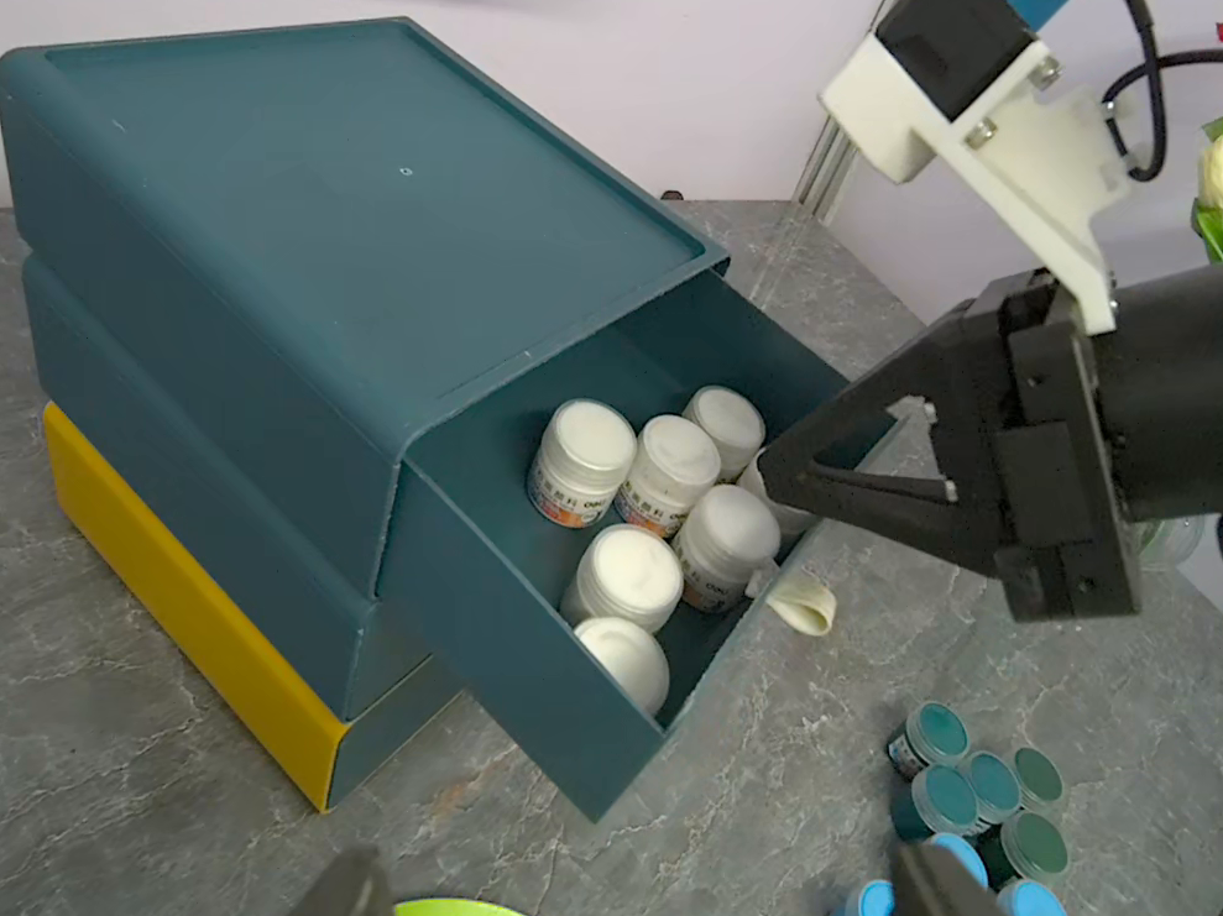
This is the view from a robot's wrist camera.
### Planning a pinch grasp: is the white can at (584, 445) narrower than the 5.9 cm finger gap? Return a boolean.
True

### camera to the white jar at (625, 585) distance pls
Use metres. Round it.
0.27 m.

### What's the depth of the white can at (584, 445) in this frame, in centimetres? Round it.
30 cm.

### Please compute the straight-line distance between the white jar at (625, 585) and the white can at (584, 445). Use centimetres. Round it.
5 cm.

